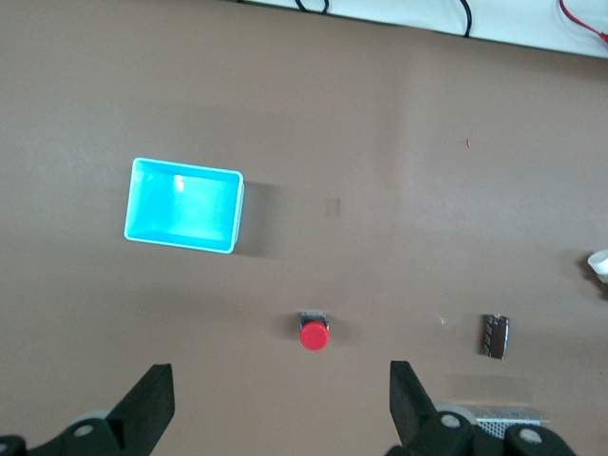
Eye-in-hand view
### Still short of the red cap after the jaws advance 62 centimeters straight ahead?
A. Yes B. No
B

